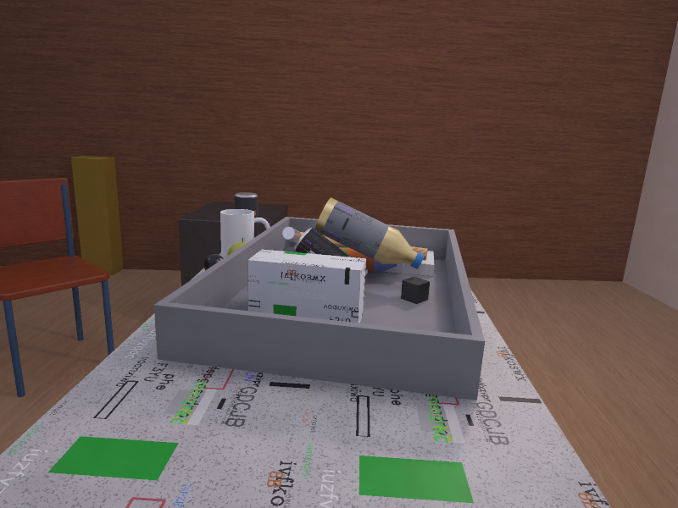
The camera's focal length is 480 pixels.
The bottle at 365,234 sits 861 millimeters from the camera.
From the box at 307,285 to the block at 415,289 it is 216 millimeters.
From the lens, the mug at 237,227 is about 1027 millimeters away.
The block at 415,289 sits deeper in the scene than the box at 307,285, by 118 millimeters.
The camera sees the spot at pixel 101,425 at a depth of 487 millimeters.
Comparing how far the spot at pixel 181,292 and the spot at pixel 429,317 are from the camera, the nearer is the spot at pixel 181,292.
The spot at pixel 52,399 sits 2014 millimeters from the camera.
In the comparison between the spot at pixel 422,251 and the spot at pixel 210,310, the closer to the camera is the spot at pixel 210,310.
